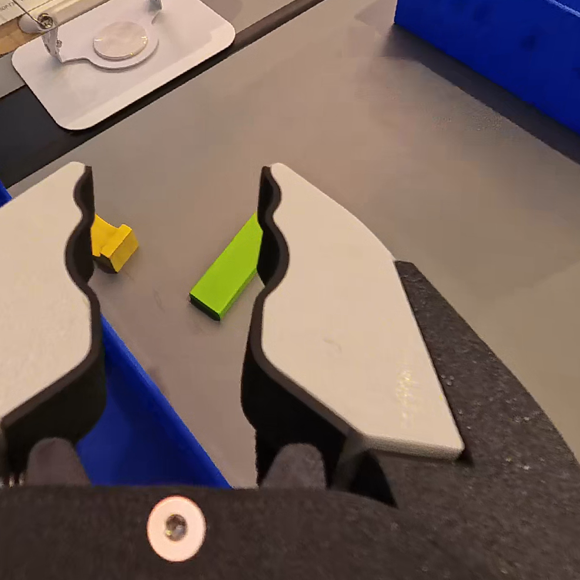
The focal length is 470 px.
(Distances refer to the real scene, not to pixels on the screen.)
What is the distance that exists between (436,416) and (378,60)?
0.490 metres

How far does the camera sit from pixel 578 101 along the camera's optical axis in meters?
0.436

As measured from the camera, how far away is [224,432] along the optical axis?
1.138ft

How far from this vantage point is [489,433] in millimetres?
76

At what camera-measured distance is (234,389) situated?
0.357 meters

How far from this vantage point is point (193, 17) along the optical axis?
0.491 metres

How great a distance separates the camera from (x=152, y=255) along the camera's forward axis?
385 mm

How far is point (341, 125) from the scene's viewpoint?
0.452 metres

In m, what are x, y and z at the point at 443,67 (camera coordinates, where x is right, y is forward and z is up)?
(0.149, 0.489, 0.227)

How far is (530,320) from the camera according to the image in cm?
39.9

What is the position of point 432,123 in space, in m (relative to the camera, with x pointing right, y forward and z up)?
(0.126, 0.461, 0.160)

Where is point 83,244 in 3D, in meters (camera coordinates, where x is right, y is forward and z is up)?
(-0.044, 0.094, 0.009)

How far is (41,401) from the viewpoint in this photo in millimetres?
64
